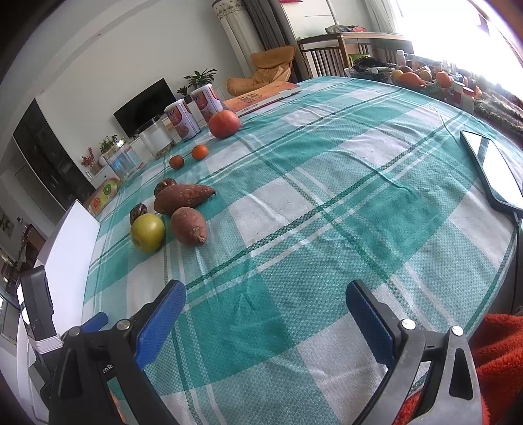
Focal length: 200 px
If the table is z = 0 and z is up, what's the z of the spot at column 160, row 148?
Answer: 0.026 meters.
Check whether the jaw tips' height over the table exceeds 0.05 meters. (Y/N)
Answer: N.
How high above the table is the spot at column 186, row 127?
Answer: 0.036 meters.
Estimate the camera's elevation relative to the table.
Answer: 0.144 meters.
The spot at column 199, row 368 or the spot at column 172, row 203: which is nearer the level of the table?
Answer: The spot at column 199, row 368.
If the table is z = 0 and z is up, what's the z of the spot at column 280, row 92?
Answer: 0.019 meters.
